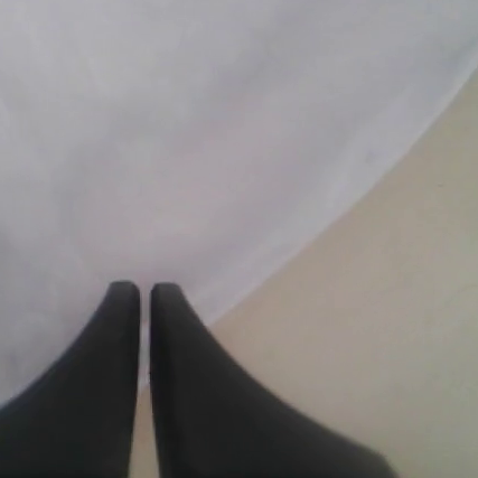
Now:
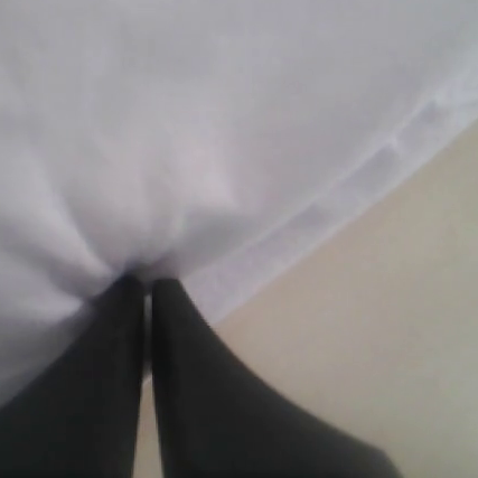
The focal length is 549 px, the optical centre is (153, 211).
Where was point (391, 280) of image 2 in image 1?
[333, 302]
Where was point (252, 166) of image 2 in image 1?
[206, 216]
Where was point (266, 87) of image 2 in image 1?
[212, 155]
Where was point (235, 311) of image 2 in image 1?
hidden
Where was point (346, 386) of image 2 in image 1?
[305, 395]
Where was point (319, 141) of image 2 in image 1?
[259, 193]
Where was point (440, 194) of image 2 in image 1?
[367, 229]
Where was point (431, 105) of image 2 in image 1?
[350, 159]
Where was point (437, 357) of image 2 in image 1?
[383, 368]
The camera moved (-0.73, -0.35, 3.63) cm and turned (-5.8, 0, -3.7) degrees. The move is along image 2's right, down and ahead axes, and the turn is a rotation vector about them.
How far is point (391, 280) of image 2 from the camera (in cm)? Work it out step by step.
In image 1: (333, 302)
Lens distortion: small
Without the rotation = (333, 302) rotated by (5.8, 0, 3.7) degrees = (326, 257)
Parallax in x = 326 - 391 = -65 px
Pixels from centre = 326 - 153 = 173 px
Depth = (focal length * move right - pixels from centre * move ahead) / parallax = (549 * (-0.73) - 173 * 3.63) / (-65) = (-400.77 - 627.99) / (-65) = -1028.76 / (-65) = 15.8 cm
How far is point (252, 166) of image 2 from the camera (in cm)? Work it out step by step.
In image 1: (206, 216)
Lens distortion: small
Without the rotation = (206, 216) rotated by (5.8, 0, 3.7) degrees = (208, 164)
Parallax in x = 208 - 252 = -44 px
Pixels from centre = 208 - 153 = 55 px
Depth = (focal length * move right - pixels from centre * move ahead) / parallax = (549 * (-0.73) - 55 * 3.63) / (-44) = (-400.77 - 199.65) / (-44) = -600.42 / (-44) = 13.6 cm
